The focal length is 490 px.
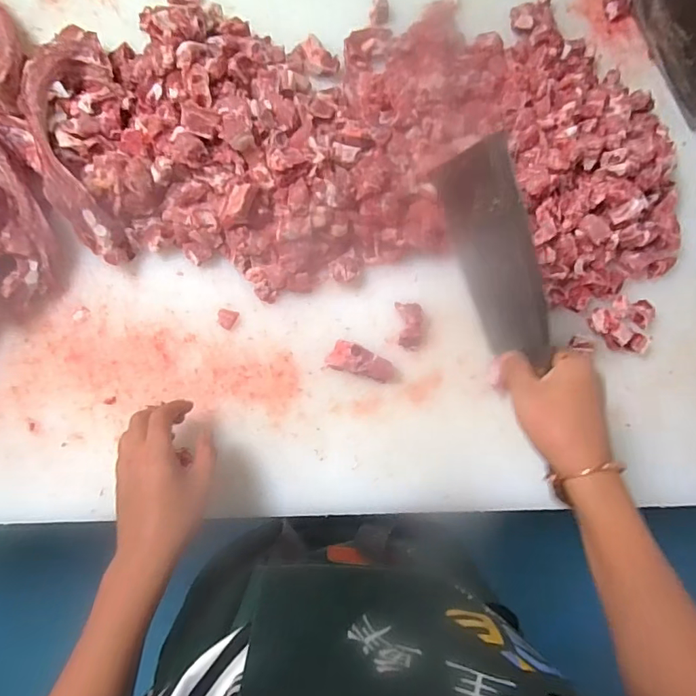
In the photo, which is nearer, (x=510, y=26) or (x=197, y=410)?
(x=197, y=410)

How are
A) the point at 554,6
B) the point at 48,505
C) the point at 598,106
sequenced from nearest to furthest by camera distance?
1. the point at 48,505
2. the point at 598,106
3. the point at 554,6

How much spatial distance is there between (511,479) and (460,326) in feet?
0.62

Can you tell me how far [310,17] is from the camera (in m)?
0.64

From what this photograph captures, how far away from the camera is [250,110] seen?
55.3 centimetres

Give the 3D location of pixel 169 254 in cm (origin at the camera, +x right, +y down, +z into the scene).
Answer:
(-20.7, -10.7, 56.2)

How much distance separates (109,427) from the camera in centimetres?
53.2

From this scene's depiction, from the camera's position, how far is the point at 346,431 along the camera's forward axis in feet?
1.88

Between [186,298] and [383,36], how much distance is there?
0.41 meters

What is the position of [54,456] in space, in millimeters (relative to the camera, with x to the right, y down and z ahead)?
(-316, 117, 516)

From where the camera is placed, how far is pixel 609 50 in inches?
26.64

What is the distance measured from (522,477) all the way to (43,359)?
55.0 centimetres

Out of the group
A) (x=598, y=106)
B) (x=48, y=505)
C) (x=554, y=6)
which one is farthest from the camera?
(x=554, y=6)

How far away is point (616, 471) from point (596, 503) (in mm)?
30

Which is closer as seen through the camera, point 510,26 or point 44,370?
point 44,370

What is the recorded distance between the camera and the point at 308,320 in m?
0.58

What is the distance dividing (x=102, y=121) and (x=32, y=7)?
179 mm

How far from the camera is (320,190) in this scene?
0.54m

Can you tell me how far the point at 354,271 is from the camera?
1.883 feet

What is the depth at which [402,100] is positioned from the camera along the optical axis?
0.59 metres

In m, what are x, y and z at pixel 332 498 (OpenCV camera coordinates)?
(-0.018, 0.172, 0.552)

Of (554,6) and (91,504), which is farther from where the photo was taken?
(554,6)

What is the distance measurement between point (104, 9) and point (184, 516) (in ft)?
1.95
